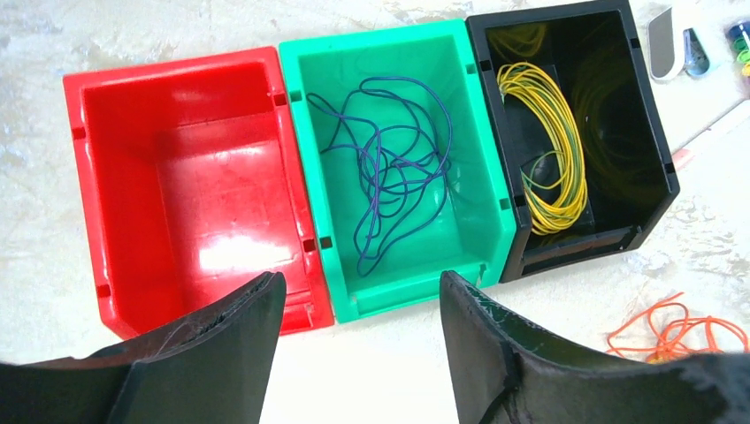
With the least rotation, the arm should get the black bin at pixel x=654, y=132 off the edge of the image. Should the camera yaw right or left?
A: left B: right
A
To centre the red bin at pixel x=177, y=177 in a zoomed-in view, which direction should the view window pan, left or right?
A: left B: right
A
